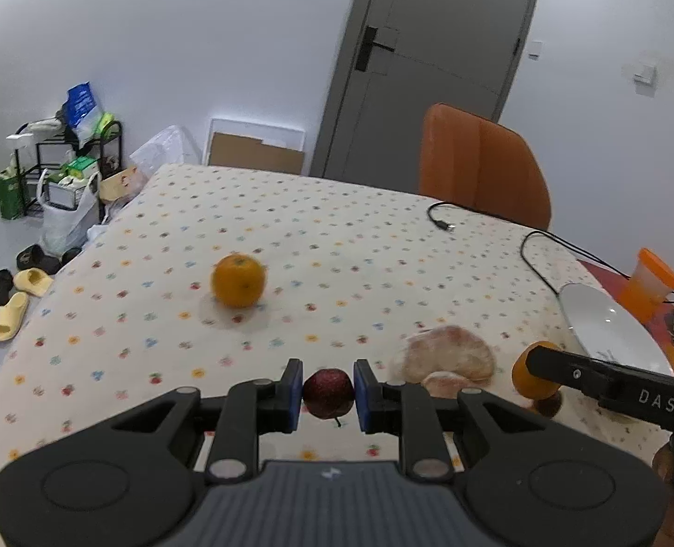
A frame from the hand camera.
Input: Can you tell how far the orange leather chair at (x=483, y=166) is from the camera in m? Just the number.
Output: 0.714
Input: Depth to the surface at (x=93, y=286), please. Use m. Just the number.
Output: 0.213
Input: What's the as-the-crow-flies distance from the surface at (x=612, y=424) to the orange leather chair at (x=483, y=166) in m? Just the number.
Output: 0.628
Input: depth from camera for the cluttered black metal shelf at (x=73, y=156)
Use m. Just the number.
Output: 1.256
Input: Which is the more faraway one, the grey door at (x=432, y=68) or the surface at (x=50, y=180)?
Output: grey door at (x=432, y=68)
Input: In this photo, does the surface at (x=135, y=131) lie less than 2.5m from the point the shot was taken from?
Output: yes
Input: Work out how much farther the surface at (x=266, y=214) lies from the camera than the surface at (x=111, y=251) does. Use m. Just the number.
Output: 0.114
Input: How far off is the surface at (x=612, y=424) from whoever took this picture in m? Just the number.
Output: 0.221
